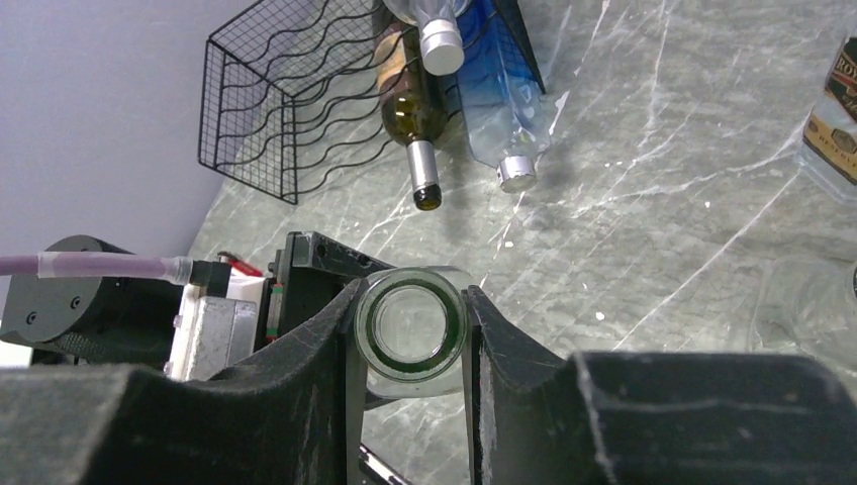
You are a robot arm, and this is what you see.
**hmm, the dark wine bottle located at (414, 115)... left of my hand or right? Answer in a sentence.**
To line up with the dark wine bottle located at (414, 115), the gripper must shift left.

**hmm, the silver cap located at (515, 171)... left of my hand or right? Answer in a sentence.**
To line up with the silver cap located at (515, 171), the gripper must shift right.

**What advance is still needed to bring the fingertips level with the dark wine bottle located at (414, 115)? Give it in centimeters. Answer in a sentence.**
For the fingertips to be even with the dark wine bottle located at (414, 115), the arm must advance 32.2 cm.

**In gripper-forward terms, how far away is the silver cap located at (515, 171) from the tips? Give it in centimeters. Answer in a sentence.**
The gripper's remaining advance to be level with the silver cap located at (515, 171) is 21.9 cm.

